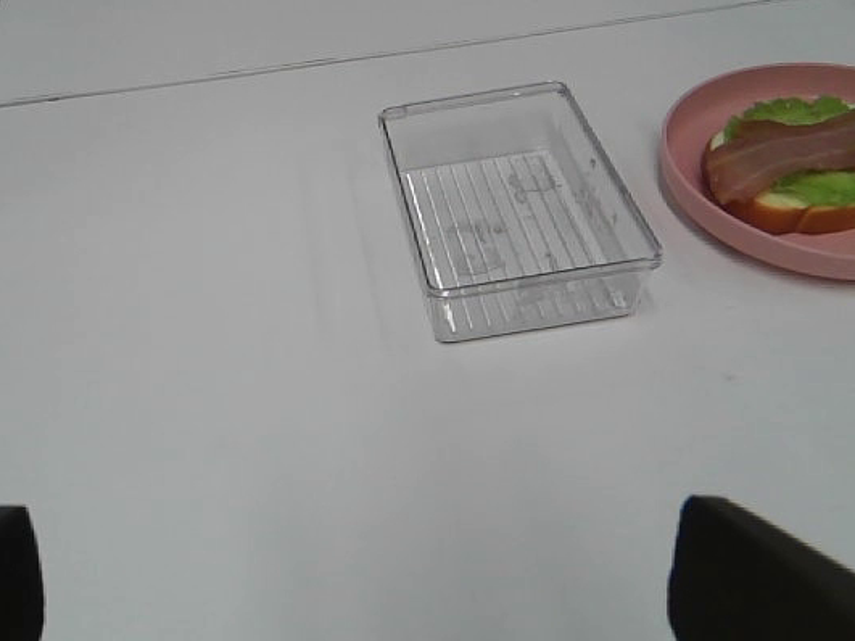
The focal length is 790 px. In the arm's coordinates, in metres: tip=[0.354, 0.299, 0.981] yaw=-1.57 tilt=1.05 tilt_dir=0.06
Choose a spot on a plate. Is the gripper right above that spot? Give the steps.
Plate: at (831, 255)
Where the gripper would land: below the image
Gap right in the image ≈ 0.258 m
Gap up in the image ≈ 0.283 m
Image right, in the arm's axes = (cos(yaw), sin(yaw)) = (cos(-1.57), sin(-1.57)) = (0.001, -1.000)
Image up, in the arm's axes = (-sin(yaw), cos(yaw)) = (1.000, 0.001)
Move = gap right × image right + gap up × image up = 0.258 × (0.001, -1.000) + 0.283 × (1.000, 0.001) = (0.283, -0.258) m
Target = tip + move = (0.354, 0.299) + (0.283, -0.258) = (0.637, 0.041) m
Distance to move = √(0.283² + (-0.258)²) = 0.383 m
Lined up (within 0.02 m)? 0.383 ≥ 0.02, so no
